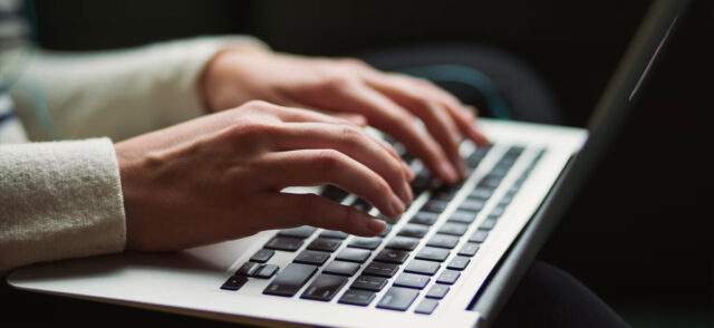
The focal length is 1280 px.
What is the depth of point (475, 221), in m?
0.84
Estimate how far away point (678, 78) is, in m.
0.78
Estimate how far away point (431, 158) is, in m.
0.93
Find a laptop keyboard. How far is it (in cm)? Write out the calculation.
Position in the image: (391, 249)
Edge pixels: (225, 289), (542, 153)
Span in the image = √((542 − 225)² + (289 − 153)²) = 345 px
True span ≈ 21.0 cm
Distance from the camera = focal length × true span / span in the image = 1280 × 21.0 / 345 = 77.9 cm
